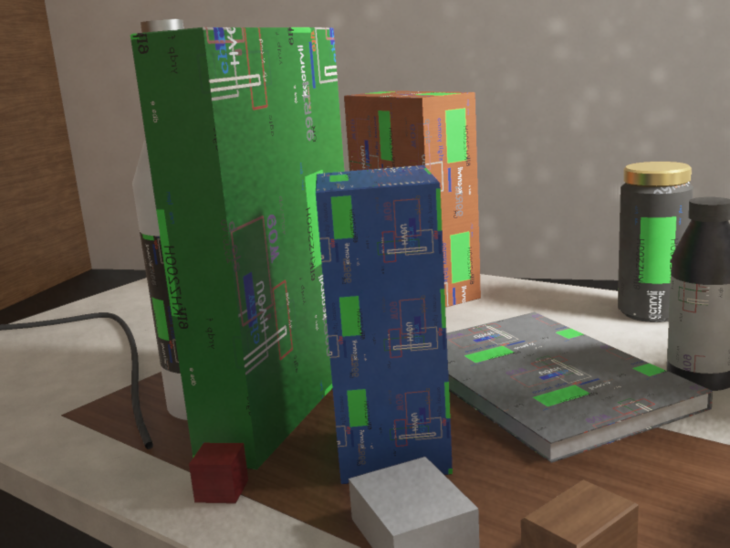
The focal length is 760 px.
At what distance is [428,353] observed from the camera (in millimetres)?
476

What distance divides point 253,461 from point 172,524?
0.072m

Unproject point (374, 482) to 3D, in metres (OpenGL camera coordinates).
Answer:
(0.006, -0.122, -0.447)

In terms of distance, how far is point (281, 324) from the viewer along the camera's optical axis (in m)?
0.549

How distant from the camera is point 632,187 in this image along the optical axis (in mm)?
715

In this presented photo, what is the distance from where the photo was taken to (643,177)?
0.702 metres

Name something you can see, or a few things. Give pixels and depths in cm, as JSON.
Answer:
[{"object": "jar", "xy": [651, 236], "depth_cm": 71.0}, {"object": "book", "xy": [563, 385], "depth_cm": 58.2}, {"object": "block", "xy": [218, 473], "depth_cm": 48.1}]

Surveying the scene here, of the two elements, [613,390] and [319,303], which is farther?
[319,303]

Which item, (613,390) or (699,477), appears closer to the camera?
(699,477)

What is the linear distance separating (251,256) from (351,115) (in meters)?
0.422

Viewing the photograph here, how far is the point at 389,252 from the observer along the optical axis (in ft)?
1.497

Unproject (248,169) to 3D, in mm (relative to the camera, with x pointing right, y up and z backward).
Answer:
(-76, 68, -497)

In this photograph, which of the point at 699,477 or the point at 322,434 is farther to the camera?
the point at 322,434

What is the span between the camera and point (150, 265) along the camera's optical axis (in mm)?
578

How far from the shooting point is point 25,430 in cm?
60.9

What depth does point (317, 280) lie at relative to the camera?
23.82 inches

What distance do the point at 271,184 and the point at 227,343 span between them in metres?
0.114

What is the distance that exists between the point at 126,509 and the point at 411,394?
198 millimetres
